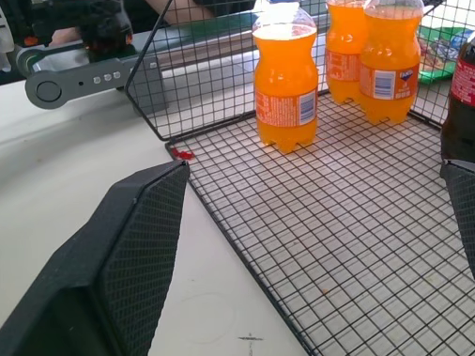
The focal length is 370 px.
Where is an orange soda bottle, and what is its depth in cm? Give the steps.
Position in the image: (390, 56)
Endpoints: (367, 41), (418, 44)
Apparent span = √((418 - 367)² + (44 - 41)²) = 51 px
Real span ≈ 5.0 cm
Depth = focal length · real span / apparent span = 370 · 5.0 / 51 = 36.3 cm
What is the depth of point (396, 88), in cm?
38.4
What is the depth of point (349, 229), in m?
0.293
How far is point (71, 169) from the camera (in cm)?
37.4
